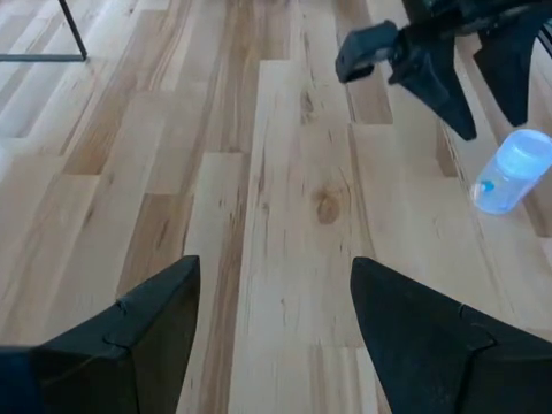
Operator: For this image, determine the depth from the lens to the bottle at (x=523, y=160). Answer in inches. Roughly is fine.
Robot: 10
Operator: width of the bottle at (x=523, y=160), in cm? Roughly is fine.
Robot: 3
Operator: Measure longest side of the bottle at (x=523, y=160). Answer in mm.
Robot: 66
